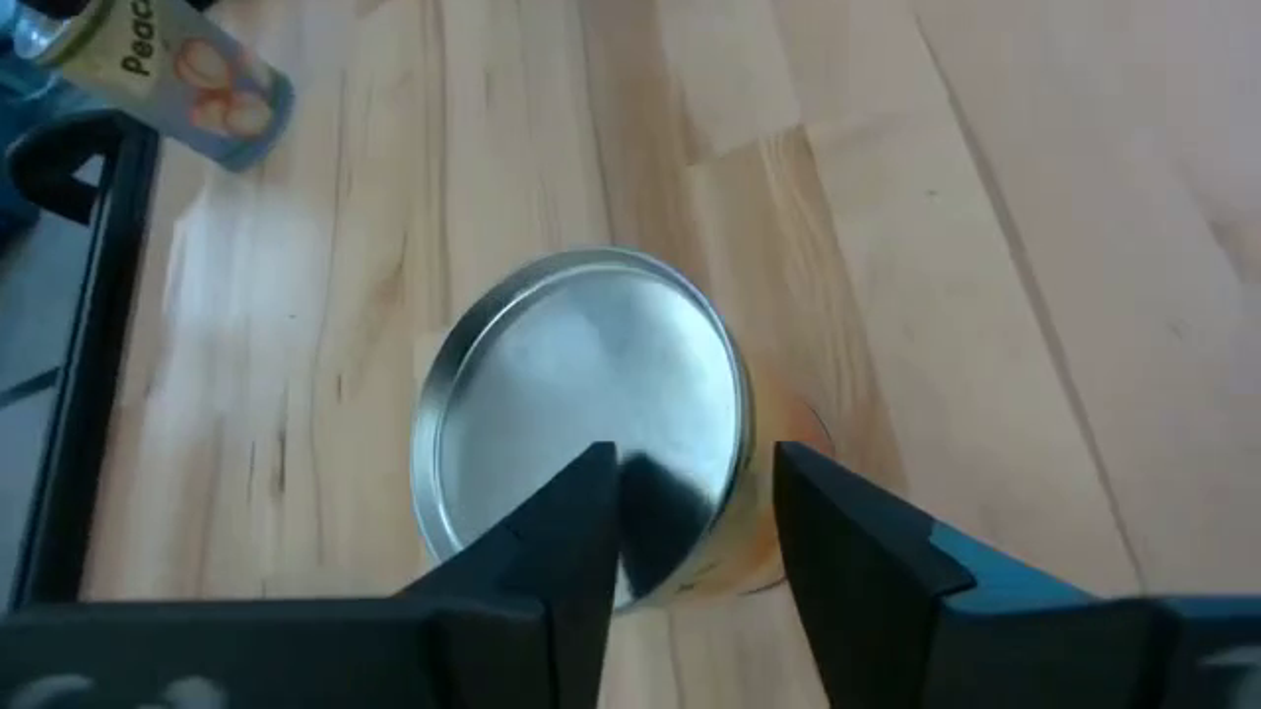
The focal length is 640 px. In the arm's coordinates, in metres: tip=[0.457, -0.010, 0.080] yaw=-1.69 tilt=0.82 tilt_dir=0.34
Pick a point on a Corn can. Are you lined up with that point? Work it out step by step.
Corn can: pixel (582, 402)
Where the gripper would land if it went straight down: (695, 472)
Gap right in the image ≈ -0.013 m
Gap up in the image ≈ 0.010 m
Image right, in the arm's axes = (cos(yaw), sin(yaw)) = (cos(-1.69), sin(-1.69)) = (-0.119, -0.993)
Image up, in the arm's axes = (-sin(yaw), cos(yaw)) = (0.993, -0.119)
Move = gap right · image right + gap up · image up = -0.013 · (-0.119, -0.993) + 0.010 · (0.993, -0.119) = (0.011, 0.012) m
Goal = tip + move = (0.457, -0.010) + (0.011, 0.012) = (0.468, 0.002) m
Length of the move = √(0.011² + 0.012²) = 0.016 m
Lined up (within 0.02 m)? 0.016 < 0.02, so yes
